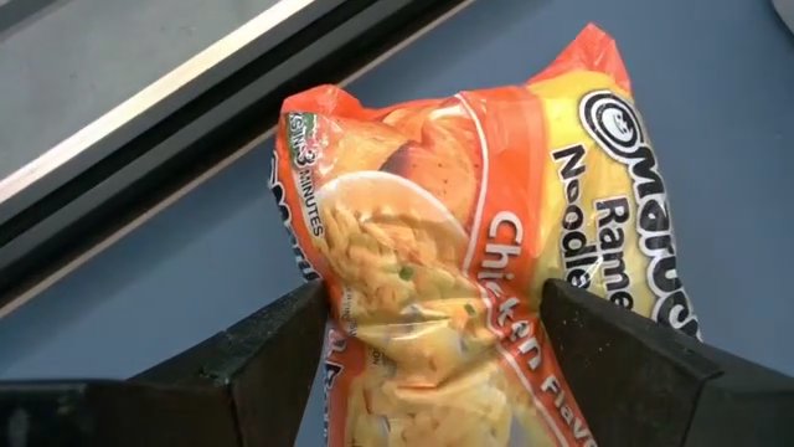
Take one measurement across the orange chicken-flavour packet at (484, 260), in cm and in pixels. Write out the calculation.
Actual span: about 9.3 cm
Endpoints: (329, 296), (670, 217)
Apparent span = sqrt((670 - 329)^2 + (296 - 217)^2) = 350 px
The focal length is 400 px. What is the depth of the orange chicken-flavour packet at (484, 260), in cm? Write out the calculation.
Distance from the camera = focal length * actual span / apparent span = 400 * 9.3 / 350 = 10.6 cm
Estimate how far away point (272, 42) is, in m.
0.139
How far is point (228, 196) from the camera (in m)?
0.146
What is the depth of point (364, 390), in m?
0.098
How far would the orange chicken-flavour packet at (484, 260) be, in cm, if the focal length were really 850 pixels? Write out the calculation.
Distance from the camera = focal length * actual span / apparent span = 850 * 9.3 / 350 = 22.6 cm
